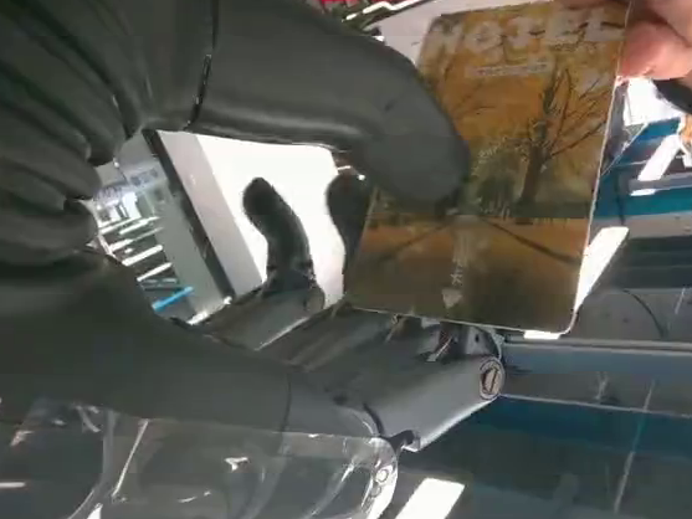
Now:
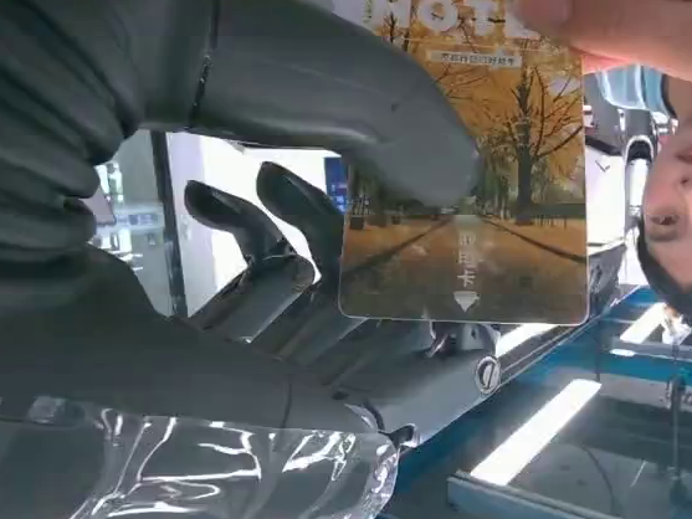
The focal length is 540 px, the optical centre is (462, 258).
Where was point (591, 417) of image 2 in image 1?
[625, 261]
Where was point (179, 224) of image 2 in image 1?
[181, 174]
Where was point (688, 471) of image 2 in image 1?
out of view
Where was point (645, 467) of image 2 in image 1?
[685, 293]
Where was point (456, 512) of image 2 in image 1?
[519, 372]
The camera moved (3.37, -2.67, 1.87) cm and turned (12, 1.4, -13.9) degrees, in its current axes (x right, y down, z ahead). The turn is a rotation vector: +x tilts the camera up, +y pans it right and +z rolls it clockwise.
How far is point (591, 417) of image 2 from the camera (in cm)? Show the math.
In image 1: (625, 261)
Lens distortion: small
With the camera's turn undone = (625, 261) rotated by (-12, -1.4, 13.9) degrees = (596, 413)
Parallax in x = 596 − 591 = 5 px, too small to triangulate
Depth ≈ 314.5 cm
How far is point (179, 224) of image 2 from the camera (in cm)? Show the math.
In image 1: (181, 174)
Lens distortion: small
With the camera's turn undone = (181, 174) rotated by (-12, -1.4, 13.9) degrees = (186, 221)
Parallax in x = 186 − 179 = 7 px, too small to triangulate
Depth ≈ 339.2 cm
